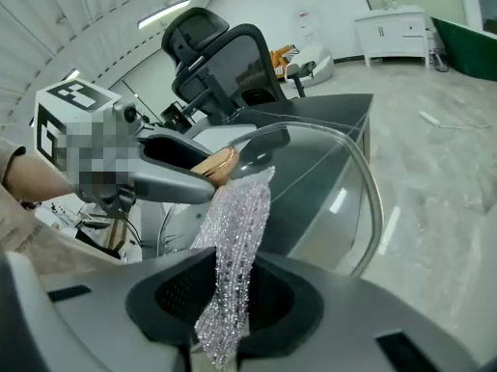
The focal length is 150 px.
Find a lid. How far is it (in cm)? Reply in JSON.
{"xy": [329, 174], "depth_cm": 13.8}
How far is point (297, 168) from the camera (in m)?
0.170
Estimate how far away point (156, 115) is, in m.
3.595
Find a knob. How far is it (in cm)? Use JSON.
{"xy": [216, 164], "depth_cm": 13.8}
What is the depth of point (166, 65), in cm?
323.1
